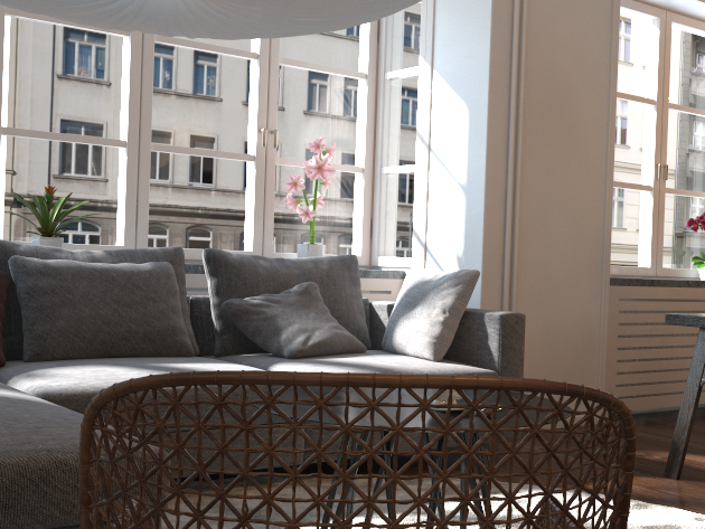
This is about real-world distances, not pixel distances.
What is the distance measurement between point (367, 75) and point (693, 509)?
3122mm

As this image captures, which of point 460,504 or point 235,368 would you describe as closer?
point 460,504

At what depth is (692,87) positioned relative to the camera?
167 ft

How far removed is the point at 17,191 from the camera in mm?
52919

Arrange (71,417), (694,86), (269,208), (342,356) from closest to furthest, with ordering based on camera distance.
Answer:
(71,417)
(342,356)
(269,208)
(694,86)

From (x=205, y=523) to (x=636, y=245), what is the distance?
165 ft

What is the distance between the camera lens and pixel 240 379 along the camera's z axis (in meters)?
1.09

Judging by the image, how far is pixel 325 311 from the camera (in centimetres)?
447

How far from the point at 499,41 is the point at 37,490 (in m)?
3.50

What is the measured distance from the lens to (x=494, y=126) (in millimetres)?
4894

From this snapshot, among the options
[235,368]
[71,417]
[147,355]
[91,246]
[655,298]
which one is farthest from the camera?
[655,298]

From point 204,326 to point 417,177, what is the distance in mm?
1519

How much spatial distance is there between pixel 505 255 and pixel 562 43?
119cm

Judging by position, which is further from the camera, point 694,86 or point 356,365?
point 694,86

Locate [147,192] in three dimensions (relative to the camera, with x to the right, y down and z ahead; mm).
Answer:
(-986, -346, 4894)

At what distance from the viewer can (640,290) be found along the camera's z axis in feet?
18.2

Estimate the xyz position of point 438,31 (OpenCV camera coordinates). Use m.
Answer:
(0.45, -1.23, 5.21)

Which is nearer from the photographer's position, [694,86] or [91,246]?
[91,246]

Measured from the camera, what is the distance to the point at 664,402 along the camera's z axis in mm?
5692

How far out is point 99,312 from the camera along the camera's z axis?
12.7ft

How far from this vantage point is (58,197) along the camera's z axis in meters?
53.2

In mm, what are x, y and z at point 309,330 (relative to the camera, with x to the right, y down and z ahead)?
(-180, 281, 4233)

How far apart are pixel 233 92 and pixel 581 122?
50.2 metres
